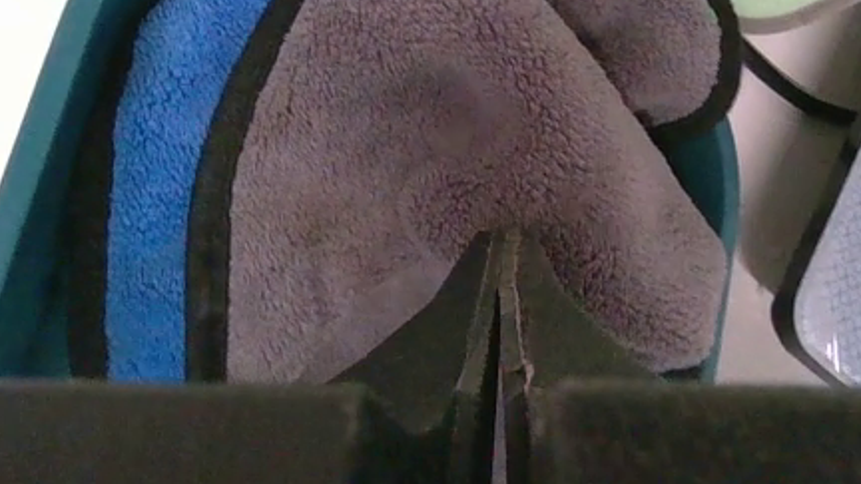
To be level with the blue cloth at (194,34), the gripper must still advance 4 cm.
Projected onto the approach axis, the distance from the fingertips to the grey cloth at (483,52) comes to 3 cm.
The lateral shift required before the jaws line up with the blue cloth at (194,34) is 6 cm to the left.
